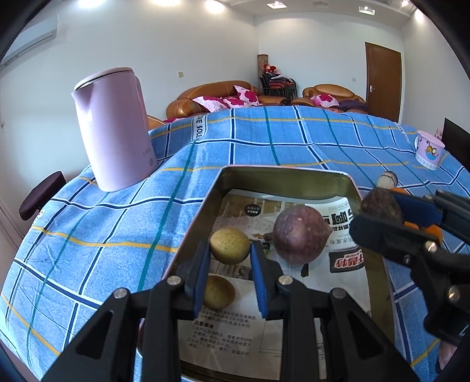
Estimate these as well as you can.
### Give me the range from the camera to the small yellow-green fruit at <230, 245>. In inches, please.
about 4.4 inches

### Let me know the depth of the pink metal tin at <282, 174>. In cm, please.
about 19.5 centimeters

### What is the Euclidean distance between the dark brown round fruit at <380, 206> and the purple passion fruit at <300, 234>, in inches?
about 2.5 inches

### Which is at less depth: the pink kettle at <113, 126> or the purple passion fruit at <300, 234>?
the purple passion fruit

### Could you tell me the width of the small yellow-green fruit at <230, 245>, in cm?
about 2.6 centimeters

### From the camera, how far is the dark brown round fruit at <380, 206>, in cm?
about 7.2 centimeters

